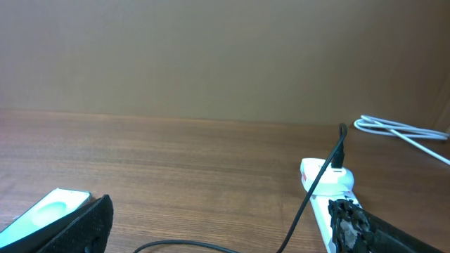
Q1. How far do I shift left or right to line up with the phone? Answer in cm.
A1. left: 24.2

Q2. Please estimate how far the phone lies ahead of the gripper tips along its pointing axis. Answer in cm. Leave out the unit.
A2. 19.0

